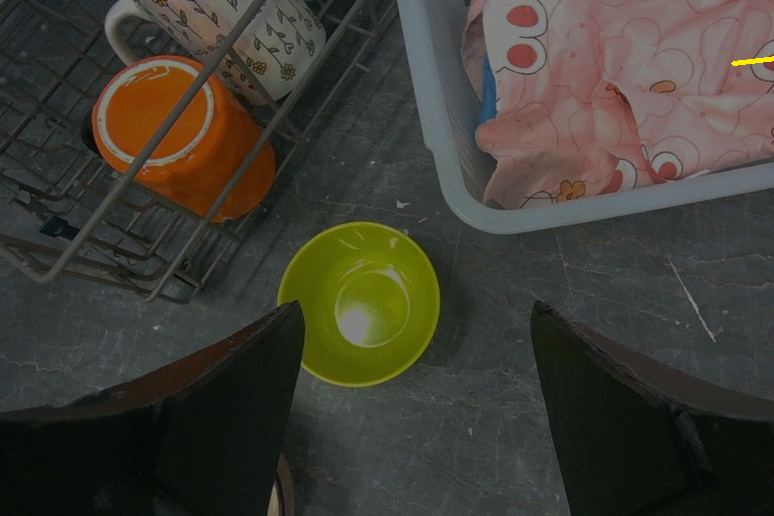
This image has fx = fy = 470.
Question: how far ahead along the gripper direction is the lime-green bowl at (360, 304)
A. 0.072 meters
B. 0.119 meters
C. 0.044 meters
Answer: B. 0.119 meters

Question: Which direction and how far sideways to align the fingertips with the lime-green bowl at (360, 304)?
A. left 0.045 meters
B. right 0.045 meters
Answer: A. left 0.045 meters

